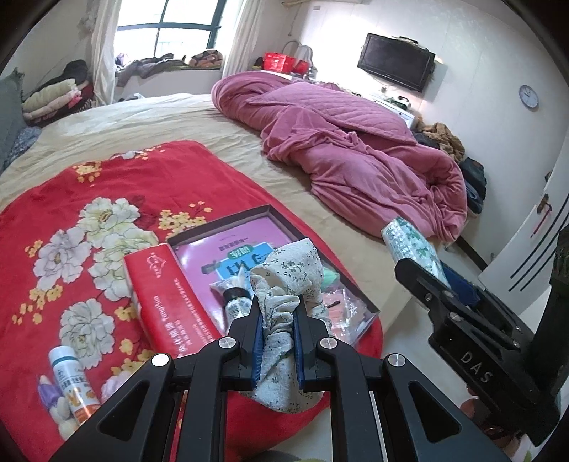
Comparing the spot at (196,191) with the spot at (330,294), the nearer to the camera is the spot at (330,294).
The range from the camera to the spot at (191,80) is 2084 mm.
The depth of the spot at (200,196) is 472 mm.
